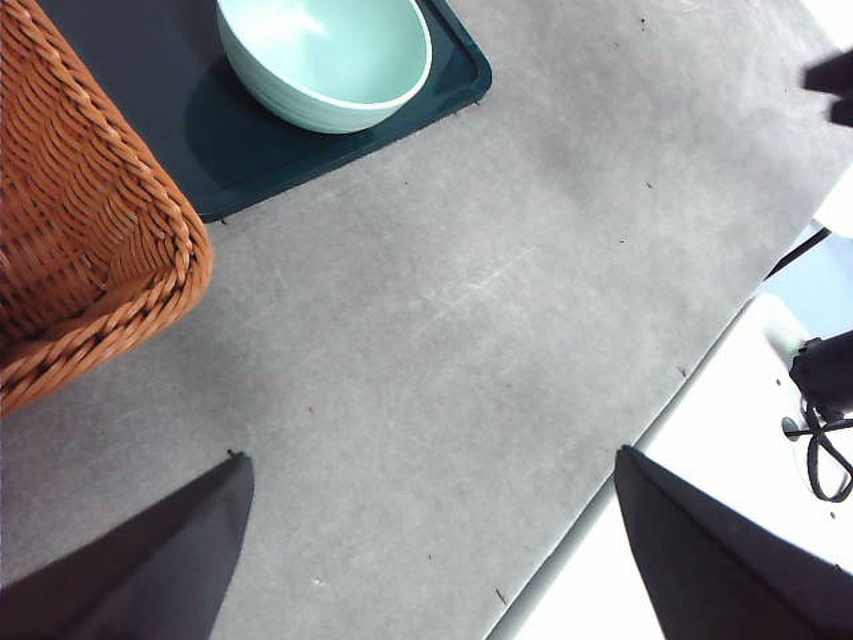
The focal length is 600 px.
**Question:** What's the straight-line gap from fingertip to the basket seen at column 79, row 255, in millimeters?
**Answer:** approximately 231 mm

